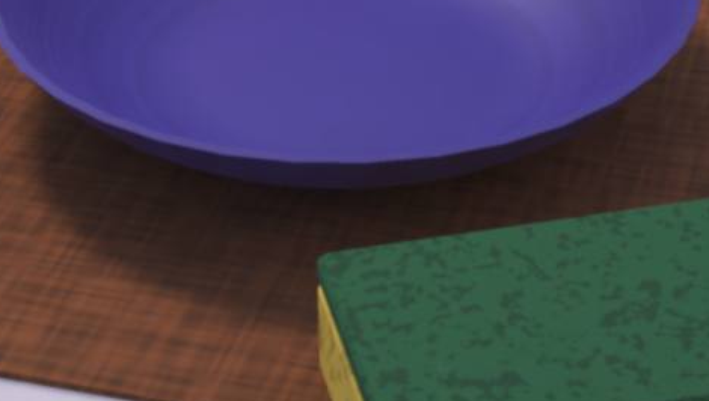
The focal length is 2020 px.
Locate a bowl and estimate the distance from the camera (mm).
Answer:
[343, 2], 566 mm

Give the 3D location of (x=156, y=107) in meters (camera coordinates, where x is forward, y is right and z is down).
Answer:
(0.518, -0.051, -0.024)

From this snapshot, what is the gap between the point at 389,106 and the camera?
0.520 metres

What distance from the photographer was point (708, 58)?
21.53 inches

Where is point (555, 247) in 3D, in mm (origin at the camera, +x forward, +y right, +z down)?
(423, 42, 10)

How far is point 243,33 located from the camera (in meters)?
0.552

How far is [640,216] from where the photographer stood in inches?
17.02

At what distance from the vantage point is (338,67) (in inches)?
21.12

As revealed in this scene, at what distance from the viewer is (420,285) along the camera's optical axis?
0.413 meters

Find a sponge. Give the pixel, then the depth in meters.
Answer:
[593,364], 0.391 meters

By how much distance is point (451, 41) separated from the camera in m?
0.547

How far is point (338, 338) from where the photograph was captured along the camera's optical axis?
41.1cm
